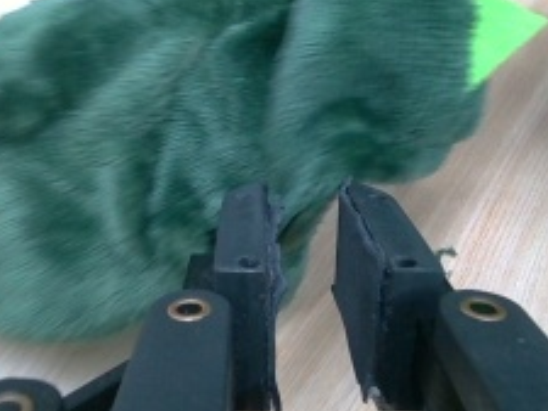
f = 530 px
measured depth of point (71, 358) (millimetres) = 164
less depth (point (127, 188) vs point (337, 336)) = point (127, 188)
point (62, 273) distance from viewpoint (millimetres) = 155
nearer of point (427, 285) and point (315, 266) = point (427, 285)
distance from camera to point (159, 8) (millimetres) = 170
